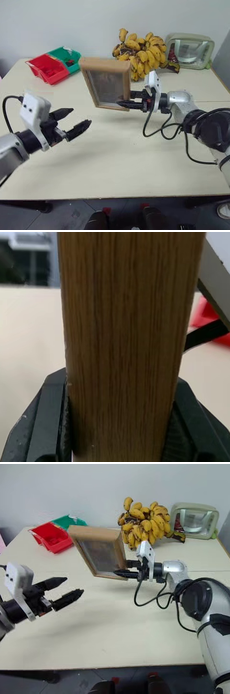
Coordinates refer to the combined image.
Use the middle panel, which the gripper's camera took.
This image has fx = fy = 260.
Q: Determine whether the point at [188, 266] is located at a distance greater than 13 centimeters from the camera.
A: No.
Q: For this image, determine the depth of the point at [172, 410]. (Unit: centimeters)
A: The distance between the lens and the point at [172, 410] is 7.1 centimeters.
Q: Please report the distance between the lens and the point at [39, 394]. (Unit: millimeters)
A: The point at [39, 394] lies at roughly 73 millimeters from the camera.
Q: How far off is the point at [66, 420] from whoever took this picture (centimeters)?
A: Along the camera's viewing axis, the point at [66, 420] is 6.6 centimeters out.
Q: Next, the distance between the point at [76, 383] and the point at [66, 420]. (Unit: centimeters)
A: From the point at [76, 383] to the point at [66, 420] it is 1.0 centimeters.
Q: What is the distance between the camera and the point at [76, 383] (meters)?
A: The point at [76, 383] lies at roughly 0.065 meters from the camera.
